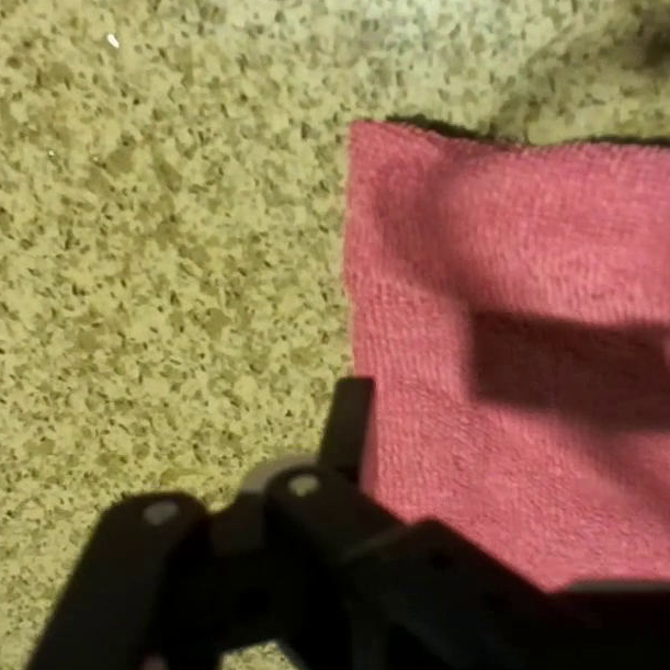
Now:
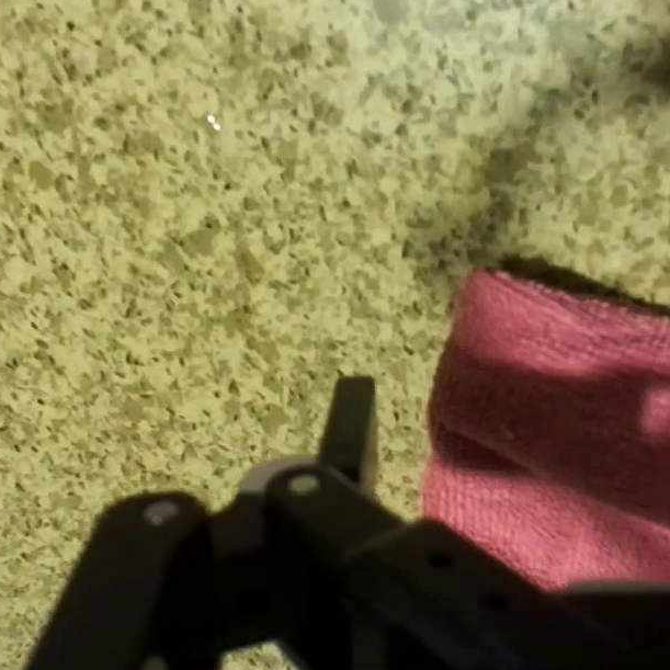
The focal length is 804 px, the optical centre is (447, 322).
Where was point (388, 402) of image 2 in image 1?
[315, 284]
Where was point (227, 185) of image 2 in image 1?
[135, 101]
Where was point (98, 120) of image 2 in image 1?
[10, 59]
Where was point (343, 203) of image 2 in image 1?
[241, 97]
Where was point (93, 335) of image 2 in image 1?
[39, 273]
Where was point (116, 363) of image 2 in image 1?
[64, 297]
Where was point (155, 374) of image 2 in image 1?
[101, 301]
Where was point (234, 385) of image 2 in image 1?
[174, 297]
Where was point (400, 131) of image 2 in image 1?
[279, 18]
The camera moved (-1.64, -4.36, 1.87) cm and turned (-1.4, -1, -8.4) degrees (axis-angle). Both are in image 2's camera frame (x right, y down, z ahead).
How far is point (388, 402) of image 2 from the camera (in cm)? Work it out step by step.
Match in image 1: (315, 284)
Lens distortion: small
Without the rotation = (315, 284) rotated by (1.4, 1, 8.4) degrees = (337, 247)
Shift in y = 247 - 402 = -155 px
Pixels from centre = 247 - 322 = -75 px
Depth = (focal length * move down - pixels from centre * move ahead) / shift = (804 * (-4.36) - (-75) * 1.87) / (-155) = (-3505.44 - (-140.25)) / (-155) = -3365.19 / (-155) = 21.7 cm
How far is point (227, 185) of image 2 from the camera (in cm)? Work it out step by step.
Match in image 1: (135, 101)
Lens distortion: small
Without the rotation = (135, 101) rotated by (1.4, 1, 8.4) degrees = (186, 39)
Shift in y = 39 - 185 = -146 px
Pixels from centre = 39 - 322 = -283 px
Depth = (focal length * move down - pixels from centre * move ahead) / shift = (804 * (-4.36) - (-283) * 1.87) / (-146) = (-3505.44 - (-529.21)) / (-146) = -2976.23 / (-146) = 20.4 cm
